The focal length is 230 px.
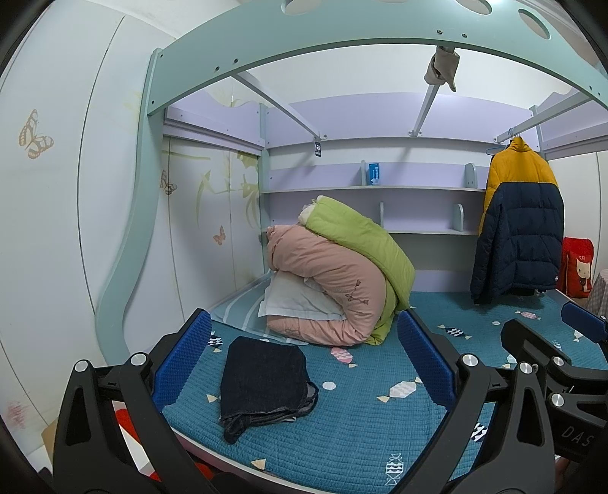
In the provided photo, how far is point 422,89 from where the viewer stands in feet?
3.410

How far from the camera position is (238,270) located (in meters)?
1.282

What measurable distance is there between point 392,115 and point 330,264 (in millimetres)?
962

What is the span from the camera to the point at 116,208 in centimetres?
58.5

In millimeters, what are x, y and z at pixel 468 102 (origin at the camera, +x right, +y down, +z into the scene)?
(987, -864, 939)

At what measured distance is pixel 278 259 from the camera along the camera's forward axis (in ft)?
3.271

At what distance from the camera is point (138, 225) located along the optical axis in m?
0.652

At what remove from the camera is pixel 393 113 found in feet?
3.720

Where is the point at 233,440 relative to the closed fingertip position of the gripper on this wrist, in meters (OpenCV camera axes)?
(-0.174, 0.447, 0.284)

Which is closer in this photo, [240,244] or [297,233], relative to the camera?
[297,233]

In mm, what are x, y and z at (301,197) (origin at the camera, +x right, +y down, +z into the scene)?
(-13, -301, 1426)

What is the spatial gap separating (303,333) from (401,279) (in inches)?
18.72

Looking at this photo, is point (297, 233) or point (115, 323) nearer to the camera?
point (115, 323)

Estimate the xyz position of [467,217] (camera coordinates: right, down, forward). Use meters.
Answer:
(0.932, -0.163, 1.089)

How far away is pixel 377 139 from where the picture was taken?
1243 millimetres

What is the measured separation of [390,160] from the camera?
4.096 feet

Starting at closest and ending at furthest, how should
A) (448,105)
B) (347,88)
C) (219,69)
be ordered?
(219,69), (448,105), (347,88)

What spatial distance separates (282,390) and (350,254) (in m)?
0.556

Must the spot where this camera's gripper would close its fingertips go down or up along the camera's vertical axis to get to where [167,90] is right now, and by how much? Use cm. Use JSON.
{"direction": "up", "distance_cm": 55.2}

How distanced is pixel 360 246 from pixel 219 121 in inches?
35.24

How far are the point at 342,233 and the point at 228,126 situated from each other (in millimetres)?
785

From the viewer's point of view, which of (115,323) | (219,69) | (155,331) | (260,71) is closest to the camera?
(219,69)

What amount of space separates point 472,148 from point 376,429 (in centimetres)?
145.8

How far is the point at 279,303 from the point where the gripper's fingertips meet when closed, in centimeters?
83.2

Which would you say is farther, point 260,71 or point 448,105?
point 260,71

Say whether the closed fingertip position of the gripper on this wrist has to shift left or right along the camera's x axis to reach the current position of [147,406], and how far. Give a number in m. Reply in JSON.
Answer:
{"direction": "left", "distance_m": 0.048}

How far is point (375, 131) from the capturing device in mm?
1198
